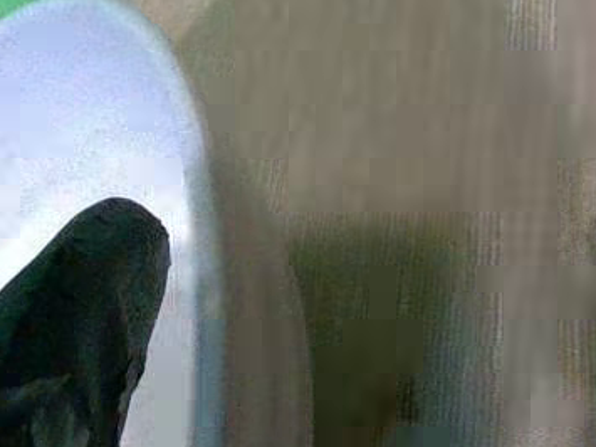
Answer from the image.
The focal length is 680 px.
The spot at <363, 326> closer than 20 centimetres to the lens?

yes

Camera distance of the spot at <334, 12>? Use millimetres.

That's 162 millimetres.

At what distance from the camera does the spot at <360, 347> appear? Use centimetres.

The depth is 12.5 centimetres.

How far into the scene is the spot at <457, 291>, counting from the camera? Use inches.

About 4.5 inches.

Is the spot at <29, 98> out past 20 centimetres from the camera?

no

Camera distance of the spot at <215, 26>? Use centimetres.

The depth is 19.7 centimetres.

